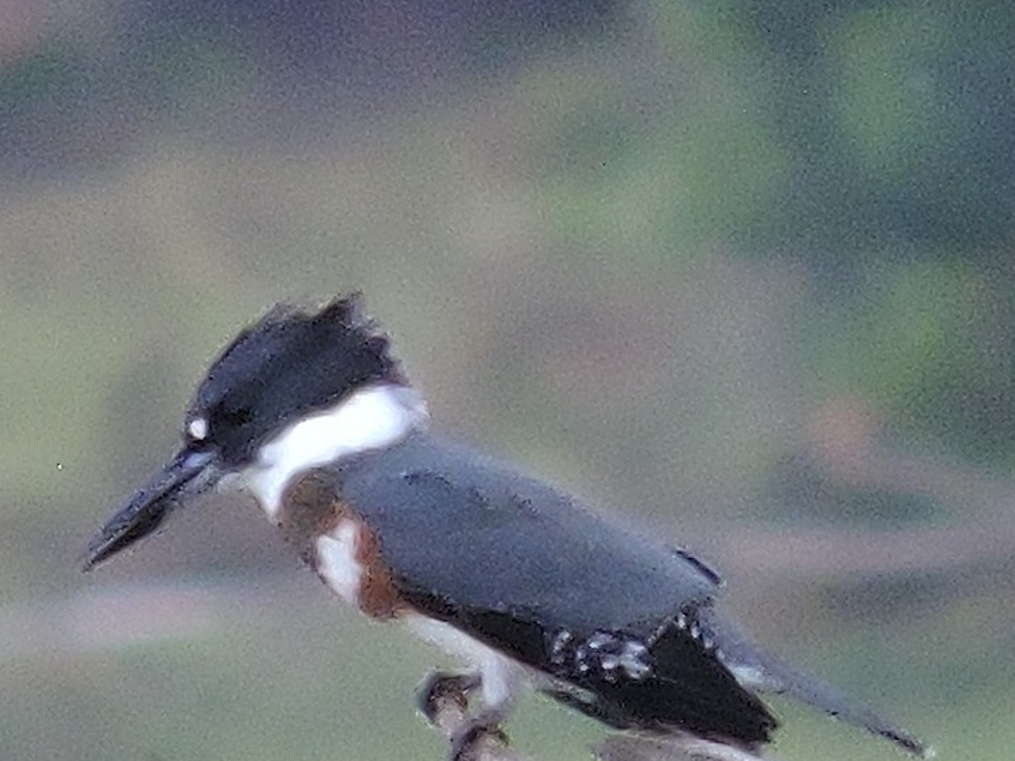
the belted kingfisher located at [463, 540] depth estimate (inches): 38.7
